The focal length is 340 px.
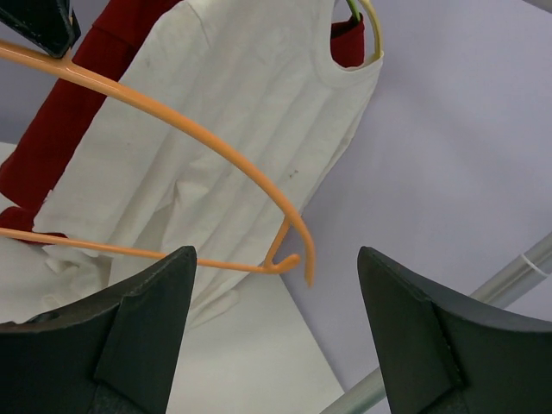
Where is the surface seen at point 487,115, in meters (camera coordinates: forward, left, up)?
(0.456, -0.284, 0.131)

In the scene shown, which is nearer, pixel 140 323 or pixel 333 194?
pixel 140 323

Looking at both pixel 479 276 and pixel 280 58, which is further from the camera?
pixel 479 276

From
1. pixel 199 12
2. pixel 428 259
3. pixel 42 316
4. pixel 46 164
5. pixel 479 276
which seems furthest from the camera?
pixel 428 259

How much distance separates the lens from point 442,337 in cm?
7.4

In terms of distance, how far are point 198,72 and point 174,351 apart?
0.21 meters

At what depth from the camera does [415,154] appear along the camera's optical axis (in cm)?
52.6

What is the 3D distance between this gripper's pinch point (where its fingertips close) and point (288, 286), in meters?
0.57

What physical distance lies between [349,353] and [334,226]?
0.23 m

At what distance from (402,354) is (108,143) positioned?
0.24 m

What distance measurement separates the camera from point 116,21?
0.26 m

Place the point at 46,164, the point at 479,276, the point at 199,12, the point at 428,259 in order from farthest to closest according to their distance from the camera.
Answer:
the point at 428,259, the point at 479,276, the point at 46,164, the point at 199,12

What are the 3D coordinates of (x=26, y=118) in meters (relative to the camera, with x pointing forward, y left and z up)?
(0.574, 0.435, 0.159)

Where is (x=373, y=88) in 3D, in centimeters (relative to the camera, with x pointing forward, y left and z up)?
(54.8, -15.4, 19.9)

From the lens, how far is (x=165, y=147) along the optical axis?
29.8 cm

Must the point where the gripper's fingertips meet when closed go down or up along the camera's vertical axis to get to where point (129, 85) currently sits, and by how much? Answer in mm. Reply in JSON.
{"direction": "up", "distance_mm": 107}

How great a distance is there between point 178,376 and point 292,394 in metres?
0.18

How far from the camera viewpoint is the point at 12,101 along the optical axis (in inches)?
21.58

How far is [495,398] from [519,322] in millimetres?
16

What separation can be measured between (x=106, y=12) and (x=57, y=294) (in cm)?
33.5

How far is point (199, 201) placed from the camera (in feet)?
1.25

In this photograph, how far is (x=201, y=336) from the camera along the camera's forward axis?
505mm

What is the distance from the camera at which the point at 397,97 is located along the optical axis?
0.55 m

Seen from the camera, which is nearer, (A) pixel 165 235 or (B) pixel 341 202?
(A) pixel 165 235

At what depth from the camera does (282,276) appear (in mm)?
718

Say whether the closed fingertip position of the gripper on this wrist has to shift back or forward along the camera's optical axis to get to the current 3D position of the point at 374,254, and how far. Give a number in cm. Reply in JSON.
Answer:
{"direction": "back", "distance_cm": 2.0}

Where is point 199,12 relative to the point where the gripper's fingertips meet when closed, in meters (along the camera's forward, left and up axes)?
(0.079, 0.053, 0.154)
